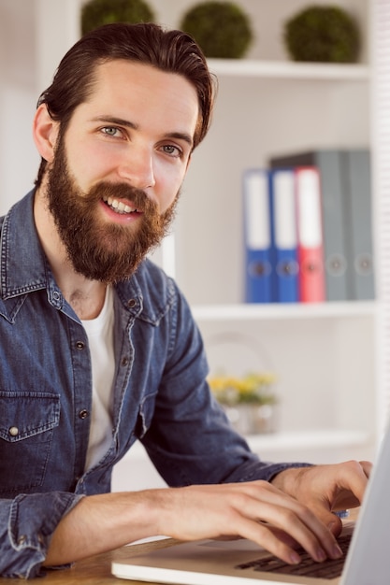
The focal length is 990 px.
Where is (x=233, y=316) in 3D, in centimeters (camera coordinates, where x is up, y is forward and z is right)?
(-7, 288, 11)

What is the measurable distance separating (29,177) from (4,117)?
0.18 m

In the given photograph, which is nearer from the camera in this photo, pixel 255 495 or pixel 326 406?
pixel 255 495

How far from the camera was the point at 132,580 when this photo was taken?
105cm

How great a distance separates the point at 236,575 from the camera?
0.98 metres

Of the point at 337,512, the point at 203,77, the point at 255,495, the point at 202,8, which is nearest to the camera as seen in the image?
the point at 255,495

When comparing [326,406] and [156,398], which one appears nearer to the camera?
[156,398]

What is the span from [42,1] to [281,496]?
6.66 feet

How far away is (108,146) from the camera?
1.53 metres

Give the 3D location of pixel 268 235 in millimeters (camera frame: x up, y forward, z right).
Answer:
(165, 2883, 216)

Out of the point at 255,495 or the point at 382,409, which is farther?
the point at 382,409

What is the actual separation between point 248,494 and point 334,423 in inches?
87.5

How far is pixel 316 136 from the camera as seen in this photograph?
322 centimetres

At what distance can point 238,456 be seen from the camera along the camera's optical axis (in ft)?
5.52

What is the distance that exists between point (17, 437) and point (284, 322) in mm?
1857

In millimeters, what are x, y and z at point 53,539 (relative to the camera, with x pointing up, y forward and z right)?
(-271, 1081, -155)

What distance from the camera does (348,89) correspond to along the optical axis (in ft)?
10.3

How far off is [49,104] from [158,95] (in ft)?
0.72

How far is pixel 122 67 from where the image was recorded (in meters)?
1.58

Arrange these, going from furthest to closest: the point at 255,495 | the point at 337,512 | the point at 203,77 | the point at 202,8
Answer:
the point at 202,8
the point at 203,77
the point at 337,512
the point at 255,495

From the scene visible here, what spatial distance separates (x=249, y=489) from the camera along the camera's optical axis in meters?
1.05

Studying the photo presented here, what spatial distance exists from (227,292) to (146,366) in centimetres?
155

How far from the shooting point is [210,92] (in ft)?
5.70
